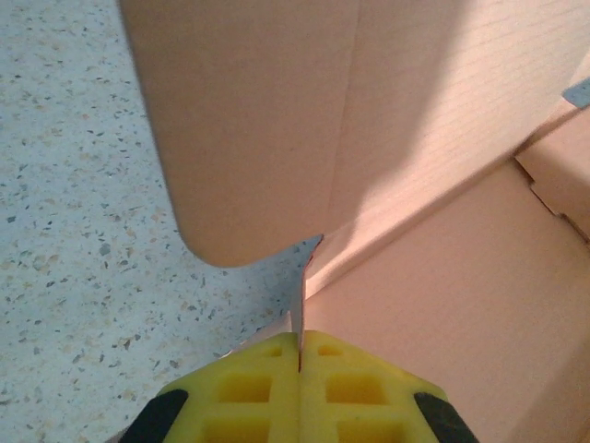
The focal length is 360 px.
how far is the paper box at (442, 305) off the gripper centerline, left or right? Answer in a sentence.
To line the gripper up with the paper box at (442, 305), it needs to move 5.7cm to the right.
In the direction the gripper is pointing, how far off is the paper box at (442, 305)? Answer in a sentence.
The forward offset of the paper box at (442, 305) from the gripper's fingertips along the gripper's pointing direction is 4.5cm.
